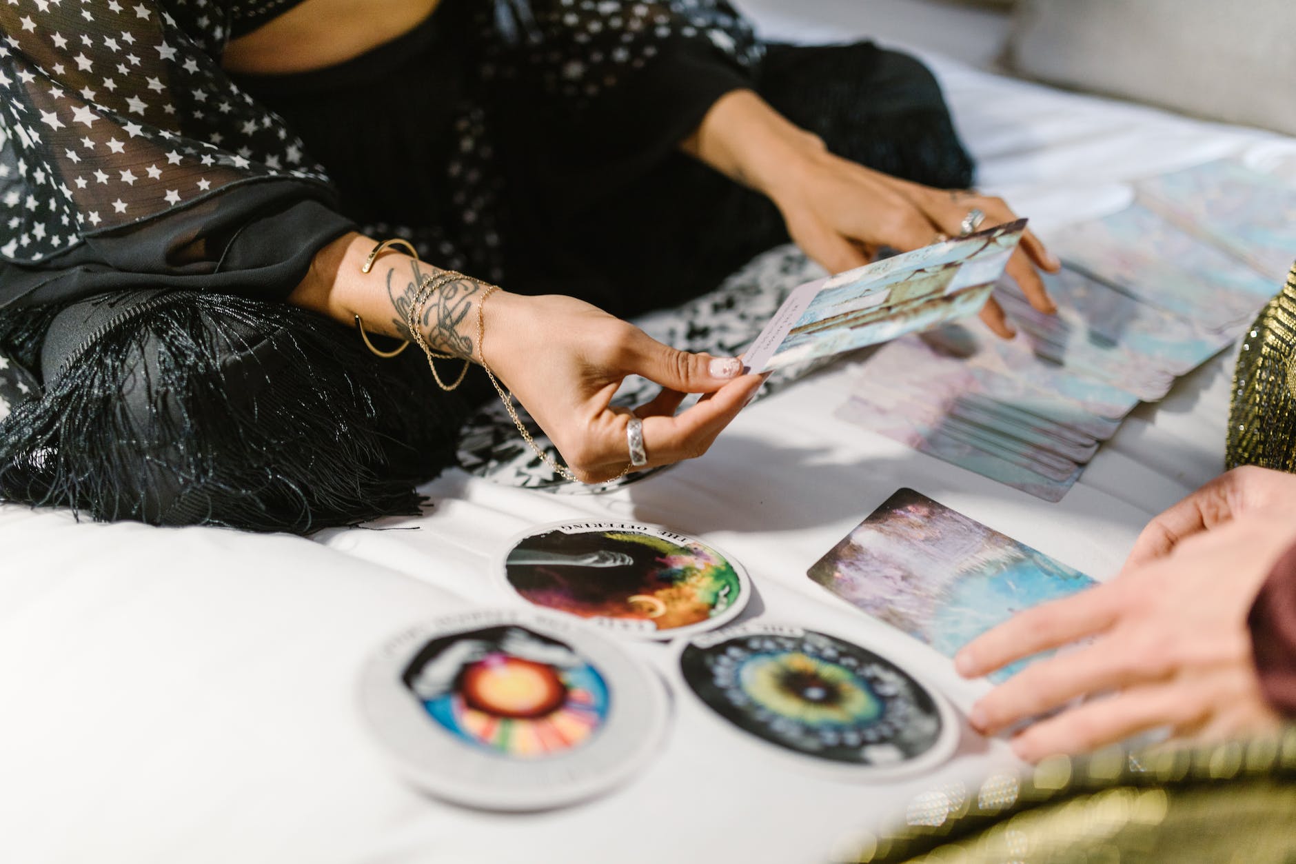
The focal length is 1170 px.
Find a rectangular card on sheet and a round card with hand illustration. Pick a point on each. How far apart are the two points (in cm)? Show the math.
Rectangular card on sheet: at (939, 572), depth: about 56.0 cm
Round card with hand illustration: at (626, 578), depth: about 53.4 cm
Gap across the image: about 15.0 cm
Depth gap = 56.0 - 53.4 = 2.6 cm
Total distance = sqrt(gap across the image^2 + depth gap^2) = sqrt(15.0^2 + 2.6^2) = 15.2 cm
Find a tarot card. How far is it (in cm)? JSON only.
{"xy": [511, 709], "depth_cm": 44.2}
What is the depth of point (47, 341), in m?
0.59
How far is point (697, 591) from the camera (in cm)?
52.6
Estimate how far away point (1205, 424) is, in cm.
69.6
